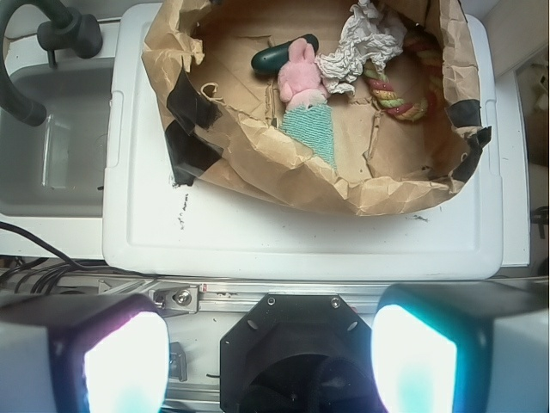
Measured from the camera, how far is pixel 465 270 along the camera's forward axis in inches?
10.86

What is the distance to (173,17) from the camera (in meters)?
0.190

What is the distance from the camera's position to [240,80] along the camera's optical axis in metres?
0.278

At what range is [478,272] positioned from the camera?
10.85 inches

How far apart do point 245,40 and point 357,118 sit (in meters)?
0.139

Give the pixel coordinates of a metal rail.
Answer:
[215, 292]

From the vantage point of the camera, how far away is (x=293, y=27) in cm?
28.3

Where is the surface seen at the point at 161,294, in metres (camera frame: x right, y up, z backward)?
(-0.099, -0.084, -0.281)

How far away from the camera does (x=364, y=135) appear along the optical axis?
0.270 meters

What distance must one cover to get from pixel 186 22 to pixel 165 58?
0.035m

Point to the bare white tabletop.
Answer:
(284,237)

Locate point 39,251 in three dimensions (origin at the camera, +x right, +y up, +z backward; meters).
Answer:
(-0.245, -0.045, -0.298)

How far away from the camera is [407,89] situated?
269 millimetres

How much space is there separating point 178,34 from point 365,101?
0.180 meters

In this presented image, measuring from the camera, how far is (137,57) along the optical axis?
11.51 inches

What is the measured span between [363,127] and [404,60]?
0.265 feet
